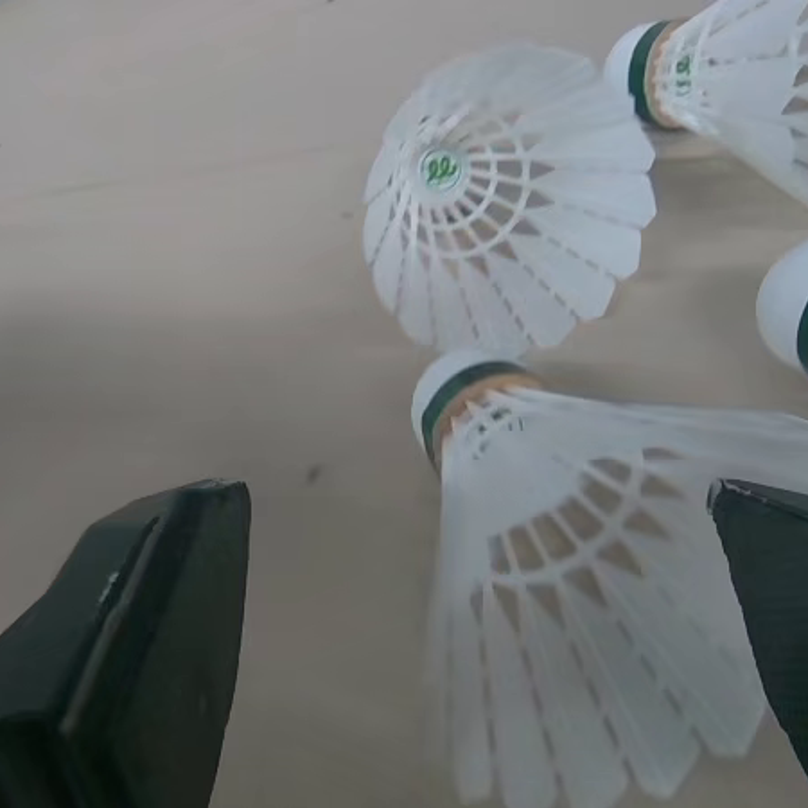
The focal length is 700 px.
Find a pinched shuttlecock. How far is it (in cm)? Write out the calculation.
Position in the image: (509, 196)
Edge pixels: (367, 200), (652, 200)
Apparent size = 652 - 367 = 285 px
Real size: about 7.0 cm
Depth = focal length * real size / apparent size = 700 * 7.0 / 285 = 17.2 cm
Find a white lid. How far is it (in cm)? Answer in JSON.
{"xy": [792, 279], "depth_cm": 13.4}
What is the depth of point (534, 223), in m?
0.163
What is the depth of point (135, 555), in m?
0.068
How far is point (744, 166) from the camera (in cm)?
17.1
